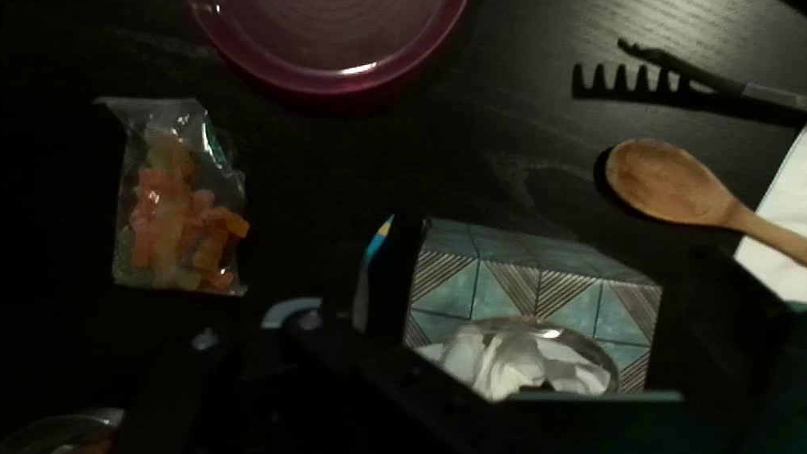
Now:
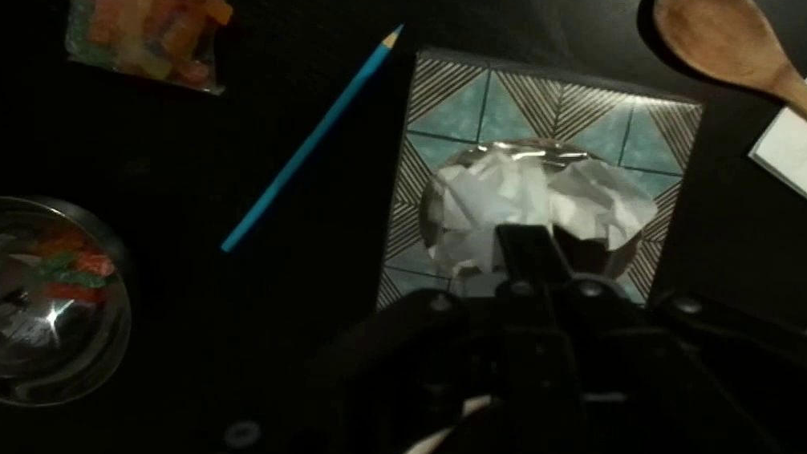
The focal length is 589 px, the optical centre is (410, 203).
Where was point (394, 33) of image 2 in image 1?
[387, 222]
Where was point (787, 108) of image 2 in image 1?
[746, 237]
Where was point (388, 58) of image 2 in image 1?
[385, 243]
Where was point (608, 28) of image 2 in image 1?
[571, 192]
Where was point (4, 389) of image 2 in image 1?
out of view
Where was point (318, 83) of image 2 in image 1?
[327, 272]
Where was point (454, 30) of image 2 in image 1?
[438, 211]
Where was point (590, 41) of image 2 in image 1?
[557, 204]
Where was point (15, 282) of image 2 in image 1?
out of view
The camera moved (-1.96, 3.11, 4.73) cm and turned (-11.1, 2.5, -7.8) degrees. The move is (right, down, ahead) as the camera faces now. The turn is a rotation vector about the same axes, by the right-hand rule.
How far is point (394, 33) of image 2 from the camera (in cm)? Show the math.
Match in image 1: (387, 222)
Lens distortion: small
Without the rotation = (387, 222) rotated by (11.1, -2.5, 7.8) degrees = (366, 102)
Shift in y = 102 - 33 = 69 px
Pixels from centre = 102 - 203 = -101 px
Depth = (focal length * move down - pixels from centre * move ahead) / shift = (589 * 3.11 - (-101) * 4.73) / 69 = (1831.79 - (-477.73)) / 69 = 2309.52 / 69 = 33.5 cm
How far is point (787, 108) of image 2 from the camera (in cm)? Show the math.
Match in image 1: (746, 237)
Lens distortion: small
Without the rotation = (746, 237) rotated by (11.1, -2.5, 7.8) degrees = (713, 166)
Shift in x = 713 - 787 = -74 px
Pixels from centre = 713 - 410 = 303 px
Depth = (focal length * move right - pixels from centre * move ahead) / shift = (589 * (-1.96) - 303 * 4.73) / (-74) = (-1154.44 - 1433.19) / (-74) = -2587.63 / (-74) = 35.0 cm
